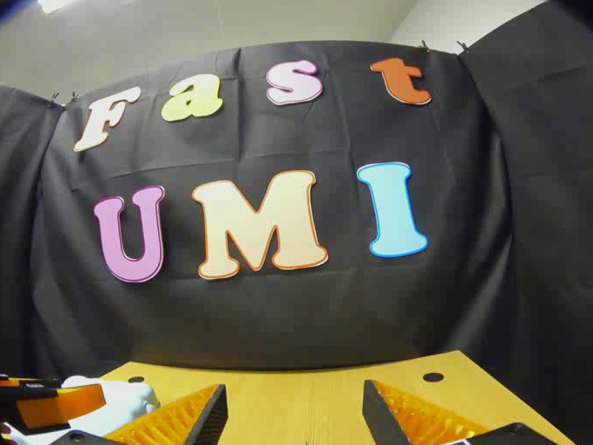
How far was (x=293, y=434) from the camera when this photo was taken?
38.8cm

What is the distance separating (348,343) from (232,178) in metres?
0.632

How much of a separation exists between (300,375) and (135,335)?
54.9 centimetres

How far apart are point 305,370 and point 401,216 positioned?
0.569m

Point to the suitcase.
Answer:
(121, 403)

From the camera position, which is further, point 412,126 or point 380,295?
point 412,126

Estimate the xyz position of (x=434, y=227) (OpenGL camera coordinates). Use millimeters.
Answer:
(395, -3, -729)

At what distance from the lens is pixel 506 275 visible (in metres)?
0.693

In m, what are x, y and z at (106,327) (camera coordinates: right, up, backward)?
(-0.654, -0.373, -0.717)

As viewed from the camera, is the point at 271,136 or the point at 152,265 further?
the point at 271,136

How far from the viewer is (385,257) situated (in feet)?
2.378

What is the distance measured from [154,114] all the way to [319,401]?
44.62 inches

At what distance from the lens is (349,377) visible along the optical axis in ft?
2.016

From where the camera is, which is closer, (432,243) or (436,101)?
(432,243)

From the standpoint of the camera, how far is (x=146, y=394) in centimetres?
38.7

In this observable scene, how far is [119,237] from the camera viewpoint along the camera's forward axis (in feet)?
2.459

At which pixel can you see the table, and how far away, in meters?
(294,395), 0.549 meters

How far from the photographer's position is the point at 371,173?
0.774 metres

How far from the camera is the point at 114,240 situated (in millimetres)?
750
